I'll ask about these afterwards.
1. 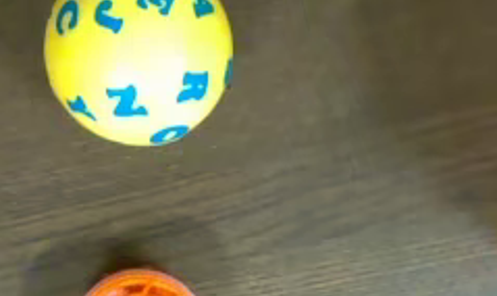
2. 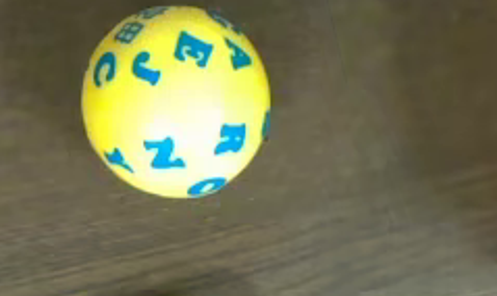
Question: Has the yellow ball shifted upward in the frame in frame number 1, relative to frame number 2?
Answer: Yes.

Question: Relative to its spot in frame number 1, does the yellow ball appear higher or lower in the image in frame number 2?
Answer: Lower.

